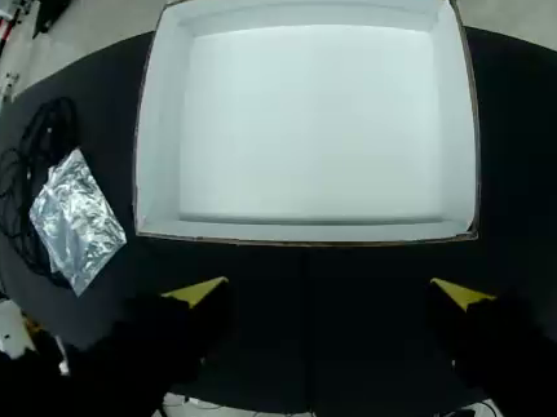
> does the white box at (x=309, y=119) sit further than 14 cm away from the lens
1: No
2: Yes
2: Yes
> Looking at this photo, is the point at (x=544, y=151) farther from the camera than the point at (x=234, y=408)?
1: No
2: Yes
1: No
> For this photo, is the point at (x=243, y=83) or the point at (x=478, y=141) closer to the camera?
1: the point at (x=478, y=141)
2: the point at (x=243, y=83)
1: the point at (x=478, y=141)
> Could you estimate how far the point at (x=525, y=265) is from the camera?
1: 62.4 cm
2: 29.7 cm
2: 29.7 cm
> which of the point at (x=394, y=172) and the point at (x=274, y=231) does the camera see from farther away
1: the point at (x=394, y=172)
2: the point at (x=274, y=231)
1: the point at (x=394, y=172)
